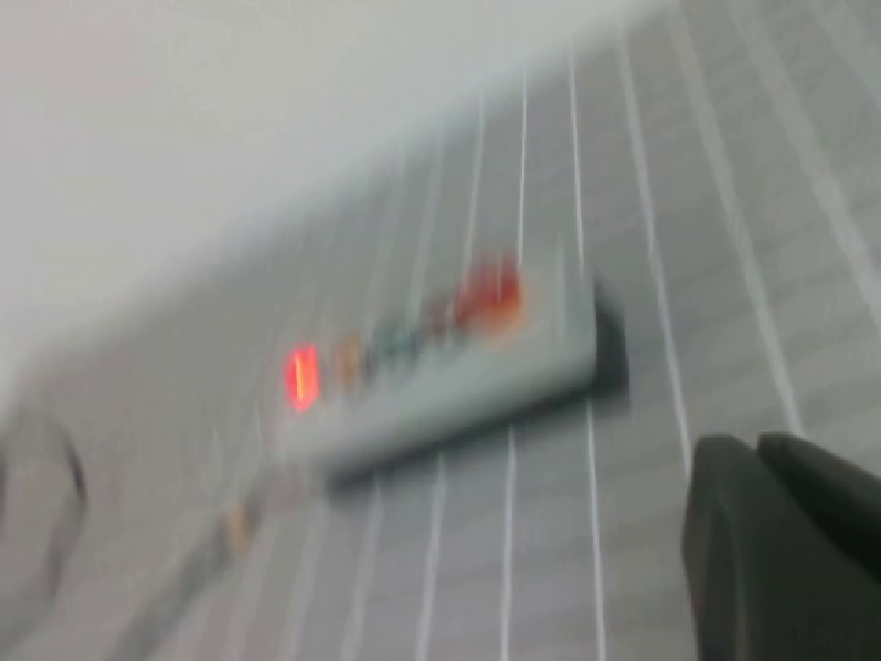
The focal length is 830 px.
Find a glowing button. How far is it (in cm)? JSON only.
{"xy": [300, 375], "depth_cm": 48.7}
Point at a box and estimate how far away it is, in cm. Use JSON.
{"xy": [470, 391], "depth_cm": 43.6}
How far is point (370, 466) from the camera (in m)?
0.50
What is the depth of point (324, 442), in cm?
48.1
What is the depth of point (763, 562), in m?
0.07
